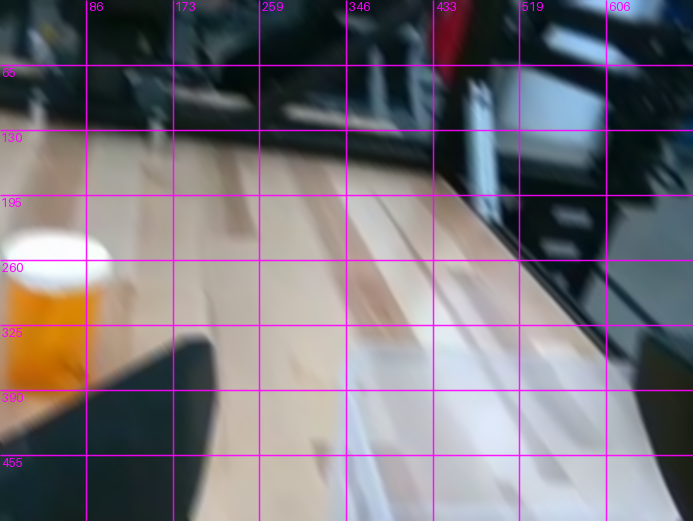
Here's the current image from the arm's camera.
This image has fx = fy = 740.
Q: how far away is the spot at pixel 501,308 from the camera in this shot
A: 54.8 cm
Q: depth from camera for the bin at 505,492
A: 35.9 cm
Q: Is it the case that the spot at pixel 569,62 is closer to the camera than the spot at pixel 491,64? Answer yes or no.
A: no
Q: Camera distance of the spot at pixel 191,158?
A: 68.1 cm
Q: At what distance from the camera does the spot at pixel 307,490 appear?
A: 32.8 cm
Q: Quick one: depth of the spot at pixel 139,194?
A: 58.4 cm
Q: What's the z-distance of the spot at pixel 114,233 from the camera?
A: 51.3 cm
